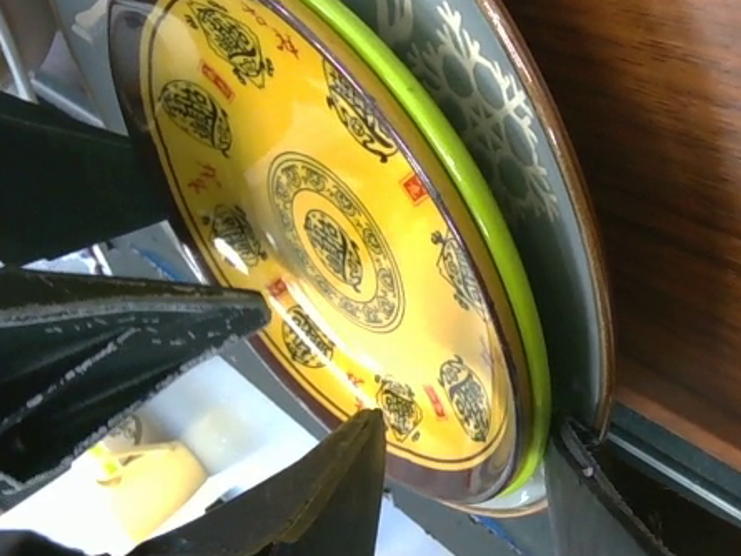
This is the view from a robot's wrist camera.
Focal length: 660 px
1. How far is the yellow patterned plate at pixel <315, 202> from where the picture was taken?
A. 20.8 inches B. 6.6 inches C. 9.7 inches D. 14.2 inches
B
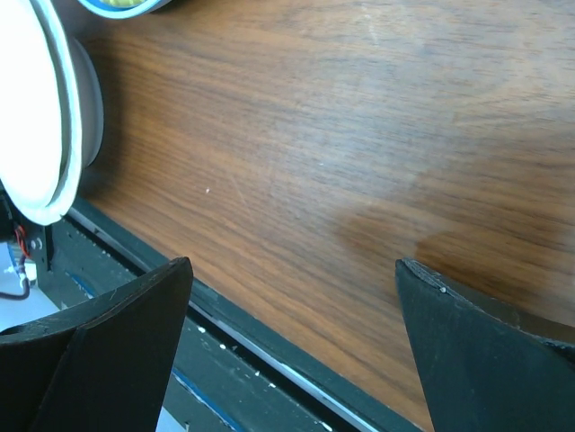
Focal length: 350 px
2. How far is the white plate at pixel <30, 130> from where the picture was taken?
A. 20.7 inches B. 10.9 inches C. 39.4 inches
B
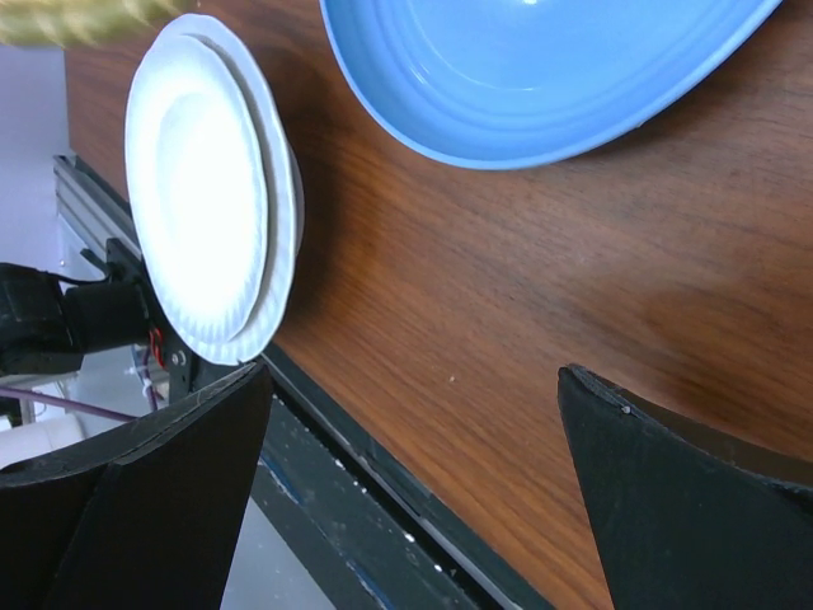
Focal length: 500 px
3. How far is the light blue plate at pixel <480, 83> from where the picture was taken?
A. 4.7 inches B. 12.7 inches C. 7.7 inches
C
